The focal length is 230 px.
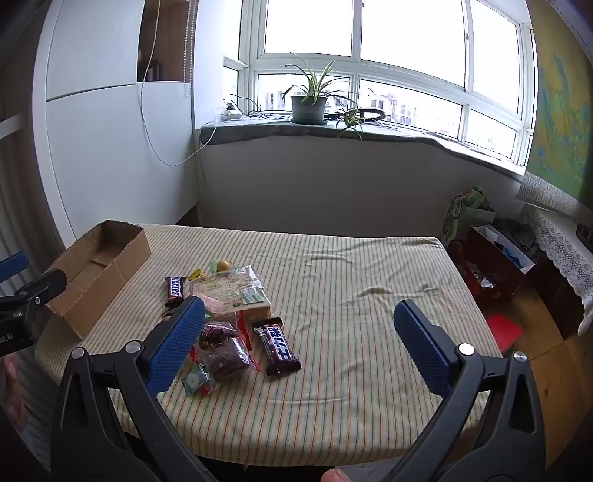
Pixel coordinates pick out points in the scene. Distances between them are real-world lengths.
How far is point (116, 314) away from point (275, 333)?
27.3 centimetres

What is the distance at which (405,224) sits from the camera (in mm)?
898

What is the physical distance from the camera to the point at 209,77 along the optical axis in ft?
2.563

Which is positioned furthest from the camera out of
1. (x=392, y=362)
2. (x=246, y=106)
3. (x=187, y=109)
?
(x=246, y=106)

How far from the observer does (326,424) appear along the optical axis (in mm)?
182

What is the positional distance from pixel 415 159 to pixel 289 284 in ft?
2.305

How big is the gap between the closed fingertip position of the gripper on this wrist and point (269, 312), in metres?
0.193

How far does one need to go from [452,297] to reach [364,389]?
9.31 inches

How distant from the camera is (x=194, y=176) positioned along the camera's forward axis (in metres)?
0.860

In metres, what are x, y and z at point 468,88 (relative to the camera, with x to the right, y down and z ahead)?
(1.267, -1.083, 1.068)

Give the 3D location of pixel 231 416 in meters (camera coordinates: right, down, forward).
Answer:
(-0.074, 0.199, 0.184)

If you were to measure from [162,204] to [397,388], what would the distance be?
0.803 metres

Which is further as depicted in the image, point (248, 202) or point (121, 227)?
point (248, 202)

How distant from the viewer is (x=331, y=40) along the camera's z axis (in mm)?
1099

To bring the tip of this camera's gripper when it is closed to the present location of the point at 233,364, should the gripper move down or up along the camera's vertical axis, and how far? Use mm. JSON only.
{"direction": "down", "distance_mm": 106}

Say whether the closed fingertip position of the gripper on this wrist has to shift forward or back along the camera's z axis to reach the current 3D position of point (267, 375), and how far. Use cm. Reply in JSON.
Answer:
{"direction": "forward", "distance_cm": 9.9}

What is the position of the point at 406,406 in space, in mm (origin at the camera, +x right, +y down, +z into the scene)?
(127, 203, 190)

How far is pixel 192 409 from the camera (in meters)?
0.181

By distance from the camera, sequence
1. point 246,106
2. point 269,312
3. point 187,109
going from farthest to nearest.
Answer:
point 246,106, point 187,109, point 269,312

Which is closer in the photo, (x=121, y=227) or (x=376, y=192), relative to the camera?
(x=121, y=227)

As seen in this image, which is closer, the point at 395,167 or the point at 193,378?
the point at 193,378

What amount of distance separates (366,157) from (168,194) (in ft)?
2.377

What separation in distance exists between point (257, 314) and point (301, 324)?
0.210 ft

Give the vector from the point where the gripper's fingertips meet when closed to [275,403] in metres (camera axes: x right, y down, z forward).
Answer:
(-0.026, 0.152, 0.074)

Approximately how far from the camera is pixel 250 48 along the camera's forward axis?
3.690 feet

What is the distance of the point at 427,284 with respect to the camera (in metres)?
0.364

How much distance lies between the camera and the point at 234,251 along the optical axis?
1.446 ft
